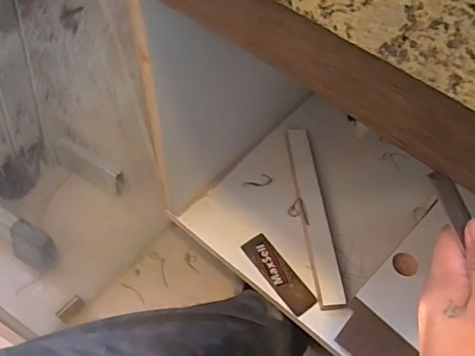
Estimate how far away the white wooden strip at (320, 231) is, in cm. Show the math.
Edge pixels: (292, 129), (334, 309)
True size ≈ 29.2 cm
Apparent size = sqrt((334 - 292)^2 + (309 - 129)^2) = 185 px
Focal length ≈ 450 px
Depth = focal length * true size / apparent size = 450 * 29.2 / 185 = 71.0 cm
